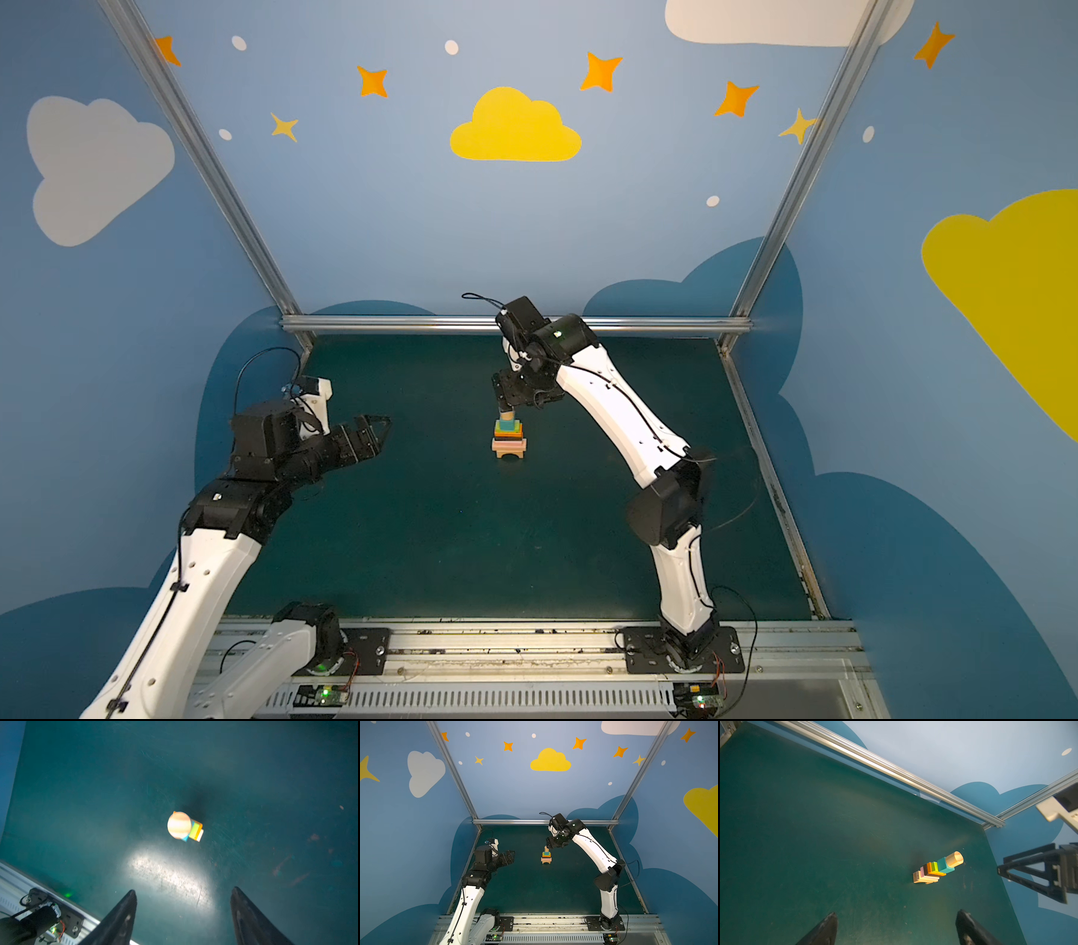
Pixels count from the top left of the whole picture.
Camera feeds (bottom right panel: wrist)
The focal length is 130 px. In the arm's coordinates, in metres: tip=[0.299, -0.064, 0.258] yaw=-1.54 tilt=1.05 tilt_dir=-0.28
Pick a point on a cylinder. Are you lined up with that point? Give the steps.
Cylinder: at (954, 859)
Going straight down, the gripper lands at: (845, 918)
Gap right in the image ≈ 0.206 m
Gap up in the image ≈ 0.112 m
Image right, in the arm's axes = (cos(yaw), sin(yaw)) = (cos(-1.54), sin(-1.54)) = (0.031, -1.000)
Image up, in the arm's axes = (-sin(yaw), cos(yaw)) = (1.000, 0.031)
Move = gap right × image right + gap up × image up = 0.206 × (0.031, -1.000) + 0.112 × (1.000, 0.031) = (0.118, -0.203) m
New position = tip + move = (0.299, -0.064) + (0.118, -0.203) = (0.417, -0.267) m
Length of the move = √(0.118² + (-0.203)²) = 0.235 m
Lined up (within 0.02 m)? 0.235 ≥ 0.02, so no
